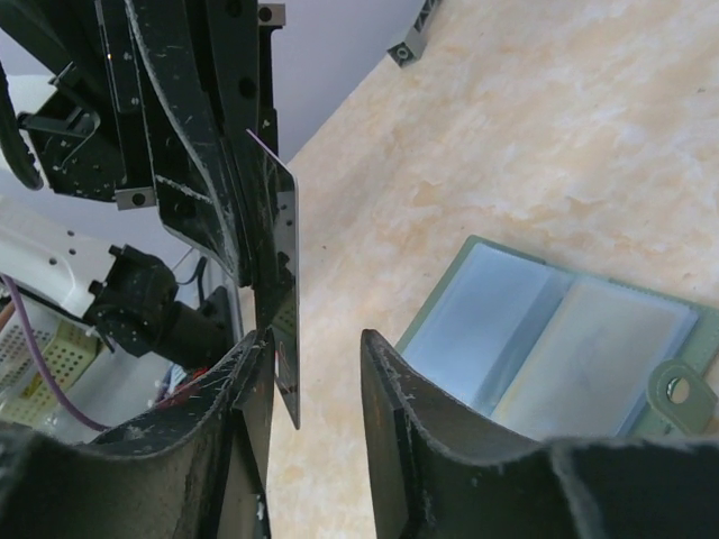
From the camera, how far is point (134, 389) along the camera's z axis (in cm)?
66.3

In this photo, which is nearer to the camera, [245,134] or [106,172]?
[245,134]

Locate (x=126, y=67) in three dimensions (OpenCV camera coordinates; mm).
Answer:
(-98, -85, 198)

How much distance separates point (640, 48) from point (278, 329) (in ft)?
1.128

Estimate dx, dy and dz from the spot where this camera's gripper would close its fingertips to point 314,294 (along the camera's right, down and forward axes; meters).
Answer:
(-0.032, 0.003, 0.329)

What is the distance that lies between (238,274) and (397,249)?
265 mm

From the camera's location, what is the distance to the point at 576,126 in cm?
35.5

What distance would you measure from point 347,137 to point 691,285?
453 mm

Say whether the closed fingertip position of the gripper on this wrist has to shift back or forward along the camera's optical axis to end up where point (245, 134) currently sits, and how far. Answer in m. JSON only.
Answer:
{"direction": "forward", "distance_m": 0.040}

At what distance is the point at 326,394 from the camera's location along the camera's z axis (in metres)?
0.385

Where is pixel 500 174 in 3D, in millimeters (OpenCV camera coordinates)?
(108, -73, 383)

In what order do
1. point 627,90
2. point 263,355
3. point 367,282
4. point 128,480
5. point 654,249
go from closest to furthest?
point 128,480 → point 263,355 → point 654,249 → point 627,90 → point 367,282

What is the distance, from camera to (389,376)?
0.102 m

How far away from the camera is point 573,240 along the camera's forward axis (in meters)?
0.304

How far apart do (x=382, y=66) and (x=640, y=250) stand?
1.633 ft

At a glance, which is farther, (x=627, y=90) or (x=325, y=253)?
(x=325, y=253)

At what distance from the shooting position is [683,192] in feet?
0.896

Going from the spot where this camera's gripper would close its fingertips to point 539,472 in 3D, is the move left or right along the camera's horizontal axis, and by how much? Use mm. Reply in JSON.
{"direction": "right", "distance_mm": 26}

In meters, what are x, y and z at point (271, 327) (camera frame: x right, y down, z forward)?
(-0.030, 0.020, 0.164)

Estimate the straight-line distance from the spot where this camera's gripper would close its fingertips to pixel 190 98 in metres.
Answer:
0.109

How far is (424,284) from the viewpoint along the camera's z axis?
376 mm

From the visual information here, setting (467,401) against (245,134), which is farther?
(467,401)

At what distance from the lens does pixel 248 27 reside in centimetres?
19.6

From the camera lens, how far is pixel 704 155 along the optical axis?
27.6 centimetres

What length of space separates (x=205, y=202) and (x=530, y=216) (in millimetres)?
227

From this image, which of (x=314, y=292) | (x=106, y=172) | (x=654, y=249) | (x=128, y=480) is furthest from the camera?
(x=314, y=292)

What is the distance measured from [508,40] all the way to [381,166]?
0.559 feet
